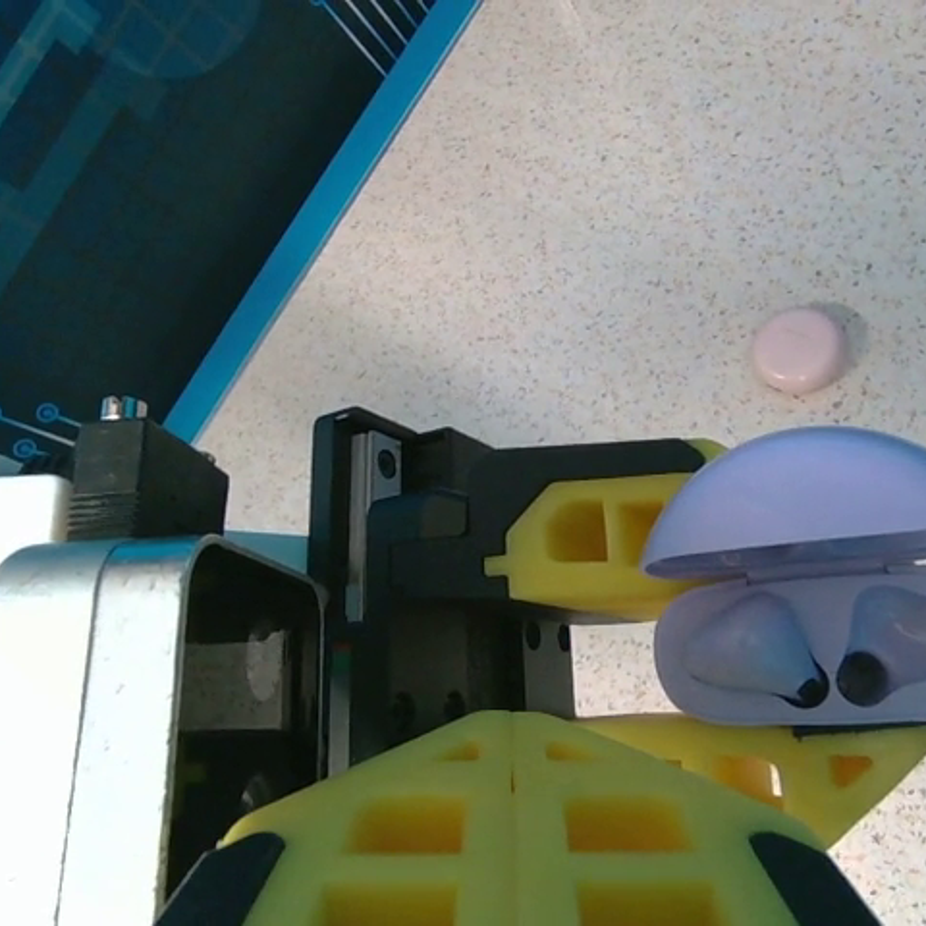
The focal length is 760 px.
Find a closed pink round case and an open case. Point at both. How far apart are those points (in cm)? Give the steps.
Closed pink round case: at (805, 348), depth ≈ 40.7 cm
Open case: at (838, 656), depth ≈ 10.3 cm
Offset across the image ≈ 14.9 cm
Depth offset = 40.7 − 10.3 = 30.4 cm
Total distance = √(offset across the image² + depth offset²) = √(14.9² + 30.4²) = 33.9 cm
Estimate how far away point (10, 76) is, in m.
0.529
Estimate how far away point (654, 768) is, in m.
0.074
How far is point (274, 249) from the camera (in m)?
0.727
